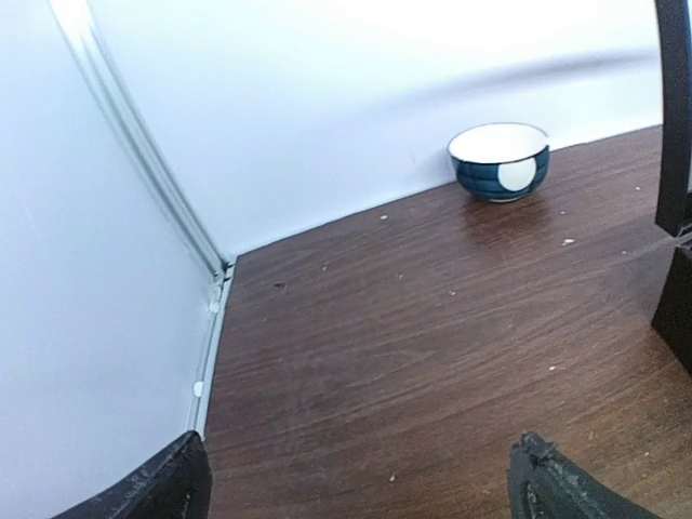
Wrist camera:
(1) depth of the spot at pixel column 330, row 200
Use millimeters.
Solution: Estimated at 475 millimeters.
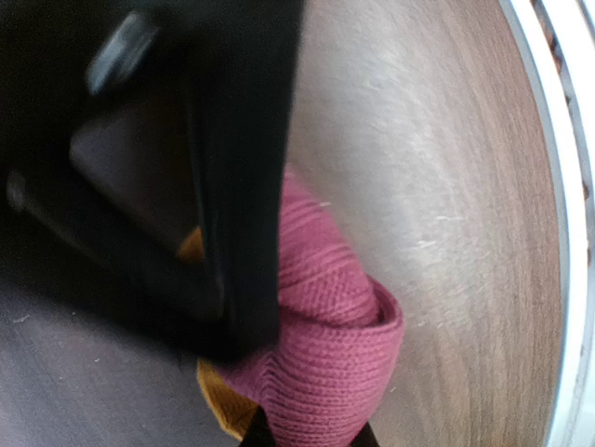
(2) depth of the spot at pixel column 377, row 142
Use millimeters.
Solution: Estimated at 89 millimeters.
